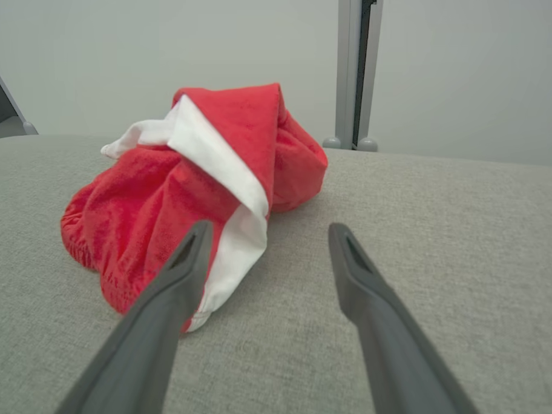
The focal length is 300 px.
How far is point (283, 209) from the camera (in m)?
0.214
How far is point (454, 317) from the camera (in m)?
0.147
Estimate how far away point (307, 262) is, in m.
0.184
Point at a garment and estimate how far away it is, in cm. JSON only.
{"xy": [220, 164], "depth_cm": 12.0}
